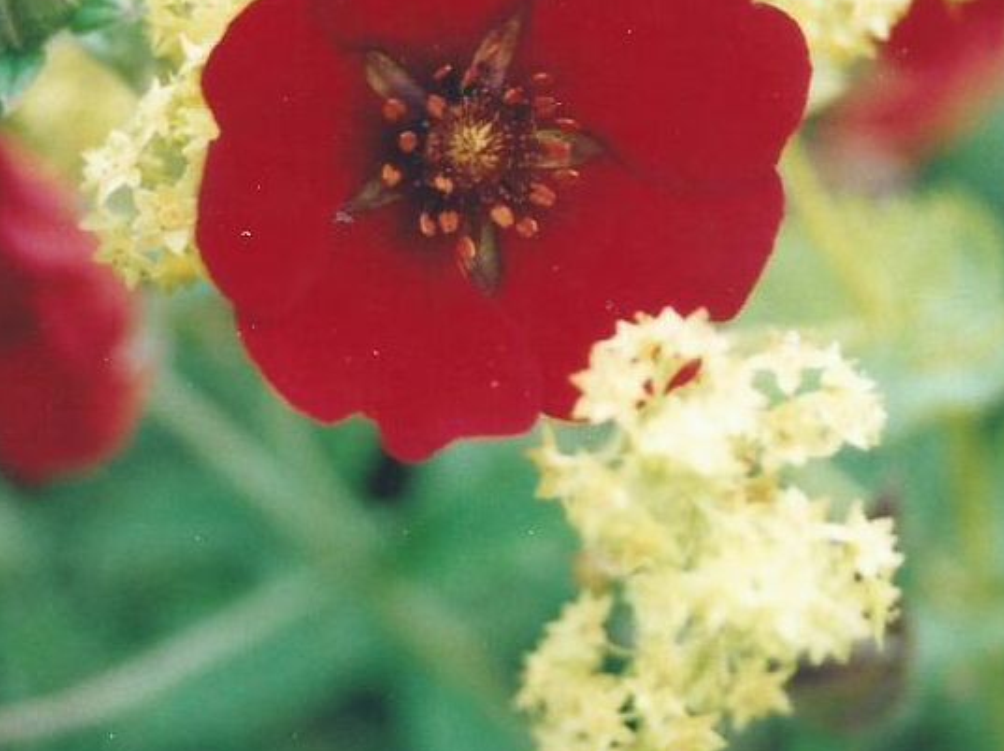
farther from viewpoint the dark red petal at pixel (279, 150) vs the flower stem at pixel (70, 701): The flower stem
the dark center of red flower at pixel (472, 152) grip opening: 0.5 inches
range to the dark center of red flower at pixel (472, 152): 7.0 inches
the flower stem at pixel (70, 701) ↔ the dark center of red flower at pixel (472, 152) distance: 2.0 inches
